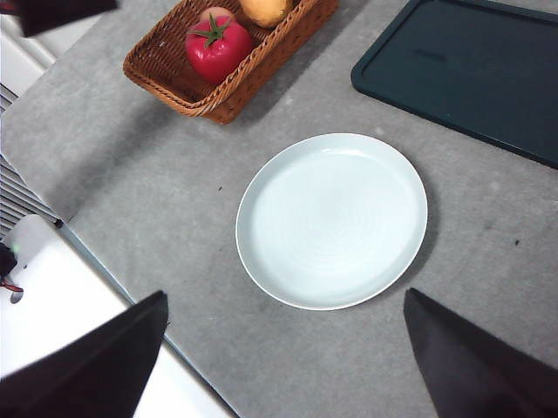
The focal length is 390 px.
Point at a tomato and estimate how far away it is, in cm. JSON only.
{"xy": [216, 45], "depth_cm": 47.6}
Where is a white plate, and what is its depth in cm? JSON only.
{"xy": [331, 220], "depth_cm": 38.2}
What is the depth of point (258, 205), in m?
0.414
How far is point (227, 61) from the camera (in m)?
0.480
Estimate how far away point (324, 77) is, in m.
0.475
